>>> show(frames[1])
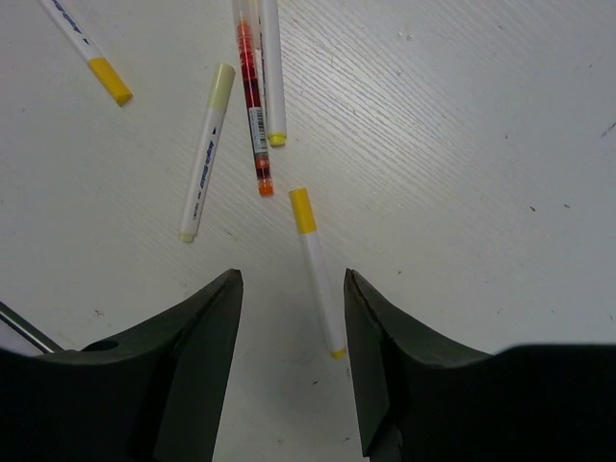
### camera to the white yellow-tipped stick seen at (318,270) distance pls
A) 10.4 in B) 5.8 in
A

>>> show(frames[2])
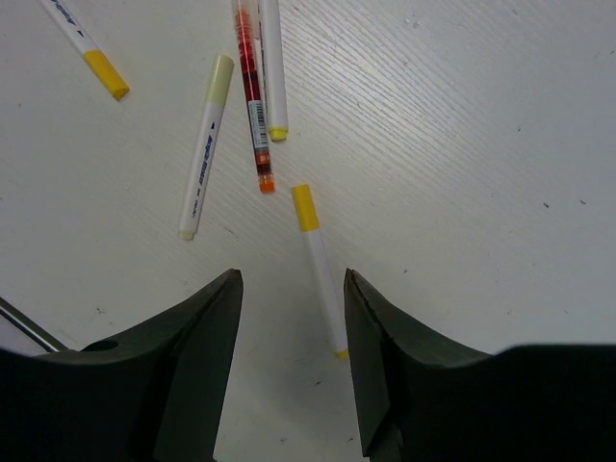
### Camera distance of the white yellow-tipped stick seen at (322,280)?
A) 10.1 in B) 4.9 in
A

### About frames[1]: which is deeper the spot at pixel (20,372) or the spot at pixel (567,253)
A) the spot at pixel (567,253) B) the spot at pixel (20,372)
A

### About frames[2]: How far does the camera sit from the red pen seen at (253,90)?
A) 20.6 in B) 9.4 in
B

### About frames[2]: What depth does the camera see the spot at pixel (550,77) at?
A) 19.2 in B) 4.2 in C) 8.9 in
C

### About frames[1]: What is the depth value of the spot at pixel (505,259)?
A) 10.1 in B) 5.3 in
A

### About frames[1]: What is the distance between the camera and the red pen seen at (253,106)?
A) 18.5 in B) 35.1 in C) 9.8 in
C

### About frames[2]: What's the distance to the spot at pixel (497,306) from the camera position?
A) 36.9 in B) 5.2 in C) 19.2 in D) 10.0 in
D

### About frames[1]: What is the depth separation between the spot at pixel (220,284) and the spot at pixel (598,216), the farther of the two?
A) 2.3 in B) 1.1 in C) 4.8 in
C

